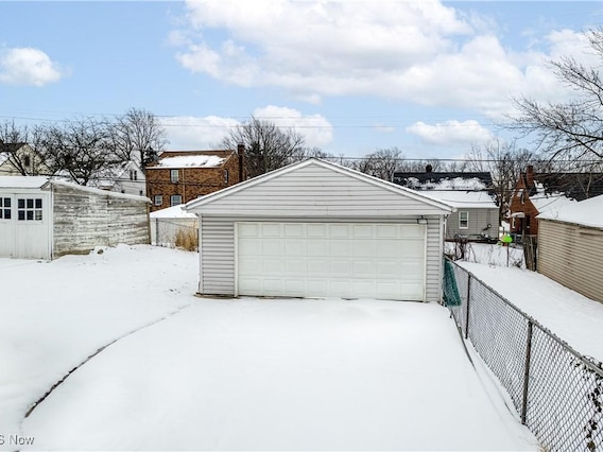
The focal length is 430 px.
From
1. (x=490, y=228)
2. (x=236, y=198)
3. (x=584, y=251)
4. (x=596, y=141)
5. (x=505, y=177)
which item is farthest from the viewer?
(x=505, y=177)

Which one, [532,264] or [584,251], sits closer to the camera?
[584,251]

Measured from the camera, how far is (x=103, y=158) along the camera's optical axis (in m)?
36.8

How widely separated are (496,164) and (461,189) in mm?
15340

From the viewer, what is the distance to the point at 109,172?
41.4m

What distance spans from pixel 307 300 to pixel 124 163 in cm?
4013

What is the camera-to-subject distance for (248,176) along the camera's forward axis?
4431 centimetres

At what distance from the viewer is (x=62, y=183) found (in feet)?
50.5

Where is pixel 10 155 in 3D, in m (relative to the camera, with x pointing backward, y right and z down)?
(-36.83, -24.65, -5.98)

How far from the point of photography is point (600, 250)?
1277 cm

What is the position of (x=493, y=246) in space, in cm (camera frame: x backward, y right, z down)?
(-2794, 1275, 137)

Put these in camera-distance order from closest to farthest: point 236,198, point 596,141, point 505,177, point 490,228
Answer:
point 236,198, point 596,141, point 490,228, point 505,177

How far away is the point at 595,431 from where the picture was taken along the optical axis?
4.86 metres

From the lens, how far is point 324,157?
50.6 metres

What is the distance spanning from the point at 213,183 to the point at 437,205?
94.1 feet

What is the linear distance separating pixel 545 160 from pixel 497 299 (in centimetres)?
1358

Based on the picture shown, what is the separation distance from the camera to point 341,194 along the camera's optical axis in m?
10.8

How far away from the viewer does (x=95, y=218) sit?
17.6 m

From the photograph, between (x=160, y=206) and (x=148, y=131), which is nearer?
(x=160, y=206)

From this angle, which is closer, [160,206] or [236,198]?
[236,198]

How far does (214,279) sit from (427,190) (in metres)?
30.0

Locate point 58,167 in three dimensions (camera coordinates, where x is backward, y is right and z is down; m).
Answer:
(-34.89, -19.50, -4.74)

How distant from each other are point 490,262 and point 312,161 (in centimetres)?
1373
